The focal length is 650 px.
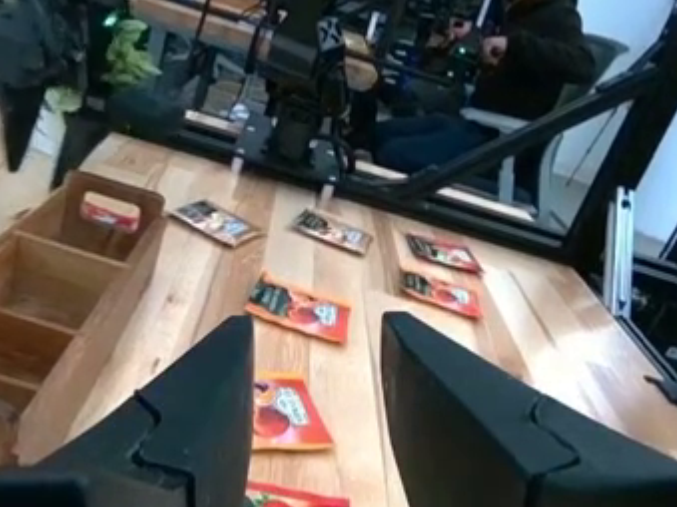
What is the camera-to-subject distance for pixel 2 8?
1.214ft

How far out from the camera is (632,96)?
2.453ft

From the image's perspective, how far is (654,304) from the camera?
828 mm

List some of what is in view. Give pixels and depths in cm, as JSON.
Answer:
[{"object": "tray", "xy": [2, 318], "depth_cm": 29.4}]

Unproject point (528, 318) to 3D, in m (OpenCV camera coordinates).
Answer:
(0.173, 0.060, 0.625)

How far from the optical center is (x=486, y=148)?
0.751 metres

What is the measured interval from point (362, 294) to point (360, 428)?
0.579 feet

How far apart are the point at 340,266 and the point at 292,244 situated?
0.049 m

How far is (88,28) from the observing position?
41.6cm

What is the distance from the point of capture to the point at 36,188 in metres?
0.527

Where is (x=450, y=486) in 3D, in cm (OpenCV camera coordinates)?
(1.3, 2.8, 8.0)

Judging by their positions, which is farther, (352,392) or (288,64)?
(288,64)

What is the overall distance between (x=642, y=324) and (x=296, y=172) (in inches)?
17.99

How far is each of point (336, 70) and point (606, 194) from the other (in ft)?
1.156

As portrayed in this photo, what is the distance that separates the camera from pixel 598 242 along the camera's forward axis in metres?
0.802

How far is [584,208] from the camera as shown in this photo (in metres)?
0.802

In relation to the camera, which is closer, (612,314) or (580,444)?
(580,444)
